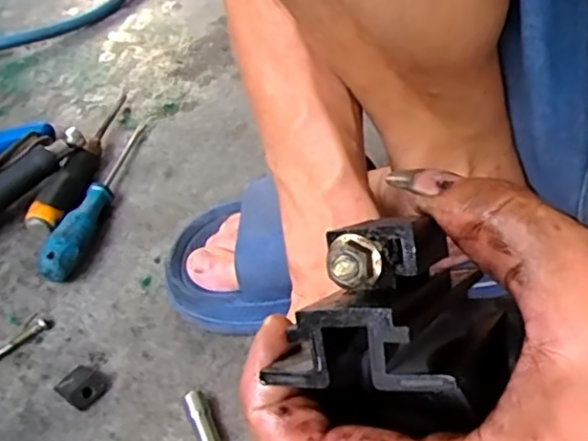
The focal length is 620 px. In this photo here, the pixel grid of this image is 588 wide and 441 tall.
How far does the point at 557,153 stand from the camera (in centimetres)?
32.8

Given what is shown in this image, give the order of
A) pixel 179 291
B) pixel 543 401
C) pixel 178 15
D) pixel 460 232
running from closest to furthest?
pixel 543 401 → pixel 460 232 → pixel 179 291 → pixel 178 15

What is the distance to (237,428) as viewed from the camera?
379mm

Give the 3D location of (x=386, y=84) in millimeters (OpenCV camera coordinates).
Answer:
(46, -68, 308)

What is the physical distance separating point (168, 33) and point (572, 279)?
0.688m

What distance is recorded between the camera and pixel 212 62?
686 mm

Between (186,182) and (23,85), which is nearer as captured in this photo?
(186,182)

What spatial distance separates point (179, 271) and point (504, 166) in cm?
23.2

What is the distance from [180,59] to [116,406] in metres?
0.432

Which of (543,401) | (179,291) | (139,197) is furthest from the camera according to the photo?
(139,197)

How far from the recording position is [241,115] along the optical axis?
612 mm

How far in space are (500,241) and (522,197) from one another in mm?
13

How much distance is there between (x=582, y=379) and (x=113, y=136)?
0.528 meters

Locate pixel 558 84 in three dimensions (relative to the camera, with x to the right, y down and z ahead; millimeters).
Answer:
(119, -61, 276)

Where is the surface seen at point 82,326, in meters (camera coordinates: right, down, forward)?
(-0.150, 0.076, 0.439)

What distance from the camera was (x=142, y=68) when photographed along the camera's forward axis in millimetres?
690

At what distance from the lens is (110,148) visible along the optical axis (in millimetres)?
584

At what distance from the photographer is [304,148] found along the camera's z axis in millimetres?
321

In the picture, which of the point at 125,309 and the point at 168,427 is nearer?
the point at 168,427

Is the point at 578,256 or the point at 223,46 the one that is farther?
the point at 223,46

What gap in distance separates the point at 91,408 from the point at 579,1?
13.85 inches

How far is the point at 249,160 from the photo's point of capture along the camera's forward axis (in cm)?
56.3

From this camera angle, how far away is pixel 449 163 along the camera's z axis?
1.159ft
